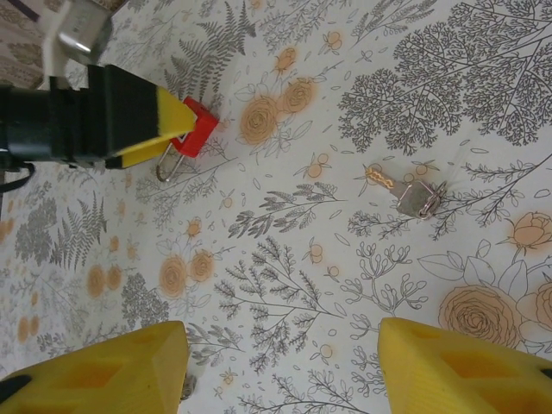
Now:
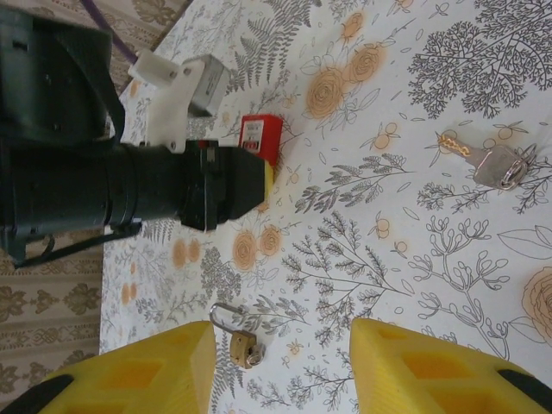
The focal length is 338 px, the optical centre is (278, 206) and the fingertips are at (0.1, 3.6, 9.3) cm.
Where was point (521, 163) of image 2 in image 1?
[436, 197]
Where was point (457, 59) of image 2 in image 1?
[380, 101]
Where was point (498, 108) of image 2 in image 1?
[415, 147]
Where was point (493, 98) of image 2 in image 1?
[411, 138]
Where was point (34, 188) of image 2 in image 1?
out of view
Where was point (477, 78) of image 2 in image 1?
[397, 119]
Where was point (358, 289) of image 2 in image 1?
[293, 313]
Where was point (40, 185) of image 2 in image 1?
out of view
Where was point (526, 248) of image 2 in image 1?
[440, 271]
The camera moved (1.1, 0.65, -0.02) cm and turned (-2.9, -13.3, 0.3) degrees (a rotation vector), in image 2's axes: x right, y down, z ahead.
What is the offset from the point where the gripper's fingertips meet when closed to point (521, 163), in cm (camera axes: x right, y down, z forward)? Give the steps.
Same point in image 1: (436, 197)
Lens distortion: small, but the shift is too small to rely on once the turn is undone
Estimated depth ≈ 17.6 cm
Right of the camera ≈ 12.9 cm
Down from the camera ≈ -2.3 cm
Offset = (right, down, depth) - fingertips = (12.9, -2.3, 17.6) - (0.1, 3.6, 9.3) = (12.8, -5.9, 8.3) cm
Would closing now pinch that exact spot? no
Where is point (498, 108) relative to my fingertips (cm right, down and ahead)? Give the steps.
Same point in image 1: (415, 147)
Lens distortion: small, but the shift is too small to rely on once the turn is undone
Estimated depth ≈ 18.9 cm
Right of the camera ≈ 12.5 cm
Down from the camera ≈ -5.6 cm
Offset = (right, down, depth) - fingertips = (12.5, -5.6, 18.9) - (0.1, 3.6, 9.3) = (12.4, -9.2, 9.6) cm
Would closing now pinch that exact spot? no
